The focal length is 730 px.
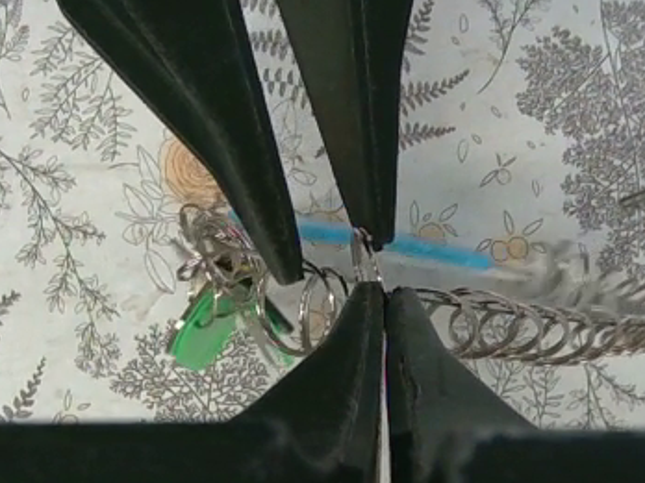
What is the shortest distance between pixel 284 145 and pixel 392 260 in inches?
2.62

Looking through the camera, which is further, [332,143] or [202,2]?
[332,143]

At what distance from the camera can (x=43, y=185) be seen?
1.007 ft

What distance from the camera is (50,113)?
31.2 cm

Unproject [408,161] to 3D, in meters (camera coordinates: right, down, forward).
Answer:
(0.037, -0.034, 0.307)

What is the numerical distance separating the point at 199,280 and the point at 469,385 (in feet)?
0.71

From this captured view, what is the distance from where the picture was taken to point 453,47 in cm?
31.5

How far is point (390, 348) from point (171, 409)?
19.8 cm

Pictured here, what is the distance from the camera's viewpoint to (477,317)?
292 mm

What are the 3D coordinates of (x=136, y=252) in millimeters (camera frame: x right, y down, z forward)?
(-75, 4, 302)

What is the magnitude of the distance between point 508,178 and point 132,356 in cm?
17.1

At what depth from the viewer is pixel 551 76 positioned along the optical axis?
0.31 m

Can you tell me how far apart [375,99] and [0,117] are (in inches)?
9.16

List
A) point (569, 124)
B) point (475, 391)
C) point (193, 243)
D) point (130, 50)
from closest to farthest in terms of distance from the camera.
point (475, 391) < point (130, 50) < point (193, 243) < point (569, 124)

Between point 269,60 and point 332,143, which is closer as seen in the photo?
point 332,143

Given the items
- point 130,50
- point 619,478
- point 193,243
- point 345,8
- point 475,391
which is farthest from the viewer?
point 193,243

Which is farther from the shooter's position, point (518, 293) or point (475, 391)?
point (518, 293)

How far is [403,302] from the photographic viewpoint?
13.2 cm

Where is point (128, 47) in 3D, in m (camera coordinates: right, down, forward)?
(-0.038, -0.039, 0.148)

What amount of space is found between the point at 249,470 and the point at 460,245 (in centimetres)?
27.4

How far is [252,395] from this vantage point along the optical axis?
29.3 centimetres

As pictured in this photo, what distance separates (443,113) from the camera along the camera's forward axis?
12.22 inches

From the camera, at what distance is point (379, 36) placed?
12.2 centimetres
